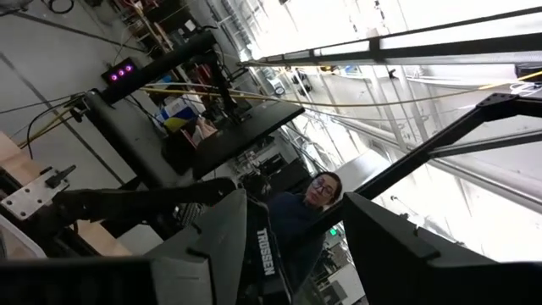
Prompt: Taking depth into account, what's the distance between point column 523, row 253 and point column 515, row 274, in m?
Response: Somewhere around 3.47 meters.

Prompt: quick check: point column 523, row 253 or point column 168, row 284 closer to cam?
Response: Going with point column 168, row 284.

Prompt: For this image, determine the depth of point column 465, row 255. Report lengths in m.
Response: 0.06 meters or so.

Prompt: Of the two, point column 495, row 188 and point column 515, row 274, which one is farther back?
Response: That would be point column 495, row 188.

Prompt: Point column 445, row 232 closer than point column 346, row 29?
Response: No.

